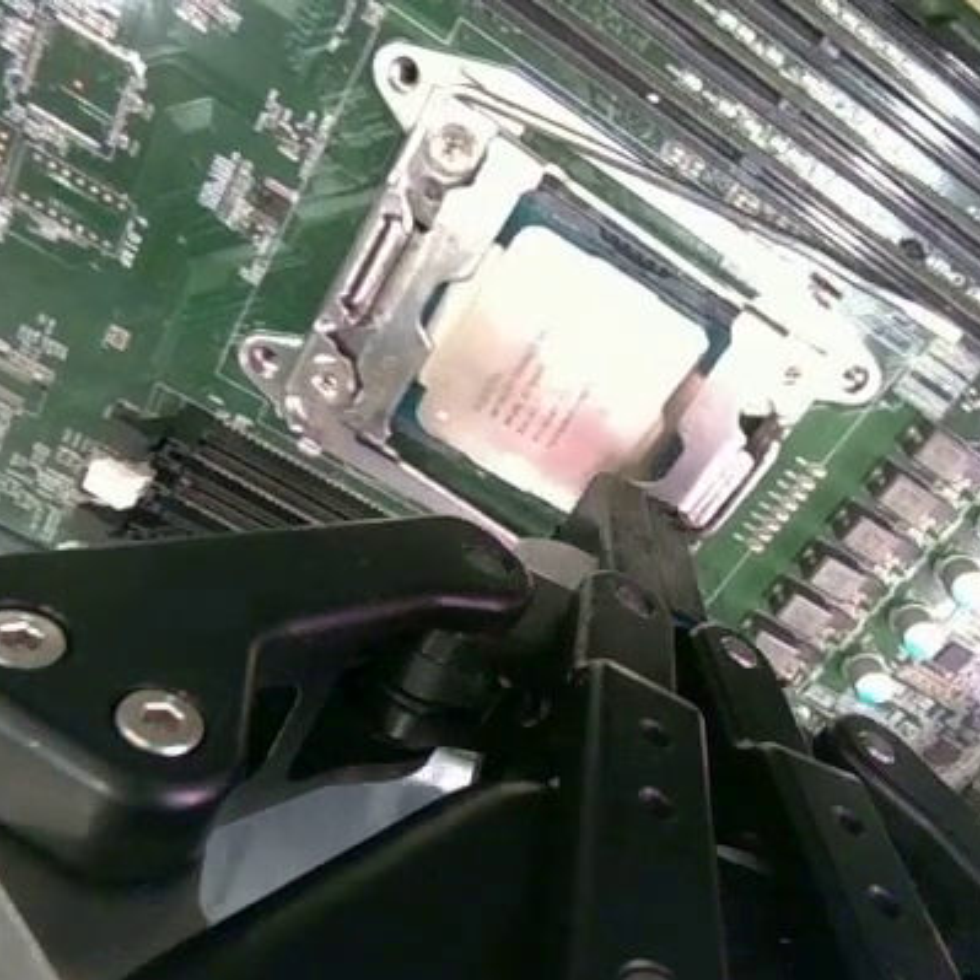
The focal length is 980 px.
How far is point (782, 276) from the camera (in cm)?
17.1
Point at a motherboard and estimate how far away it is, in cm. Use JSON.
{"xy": [47, 222], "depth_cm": 17.2}
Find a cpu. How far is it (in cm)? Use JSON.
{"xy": [556, 369], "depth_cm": 17.4}
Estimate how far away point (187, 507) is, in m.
0.195
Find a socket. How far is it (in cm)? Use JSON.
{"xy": [418, 207], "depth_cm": 16.5}
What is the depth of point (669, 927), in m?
0.070
